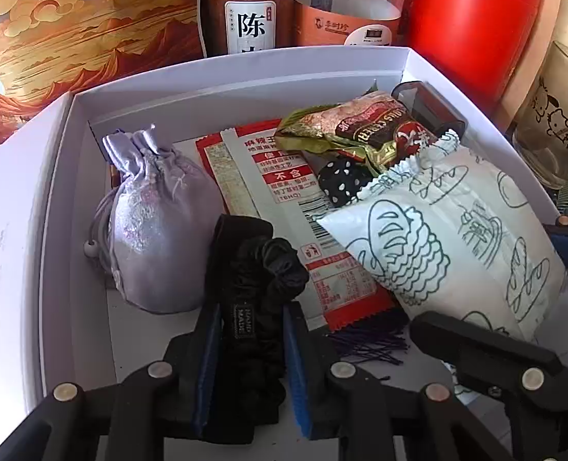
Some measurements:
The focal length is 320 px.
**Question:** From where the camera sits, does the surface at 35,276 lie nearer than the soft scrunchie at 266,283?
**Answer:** yes

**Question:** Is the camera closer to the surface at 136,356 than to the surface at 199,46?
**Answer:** yes

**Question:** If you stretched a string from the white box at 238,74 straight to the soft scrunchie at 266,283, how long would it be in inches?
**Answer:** 5.0 inches

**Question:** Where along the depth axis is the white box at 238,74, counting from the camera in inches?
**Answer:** 6.7 inches

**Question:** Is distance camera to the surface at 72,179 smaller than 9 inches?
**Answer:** yes

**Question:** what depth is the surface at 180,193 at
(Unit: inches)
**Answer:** 4.4 inches

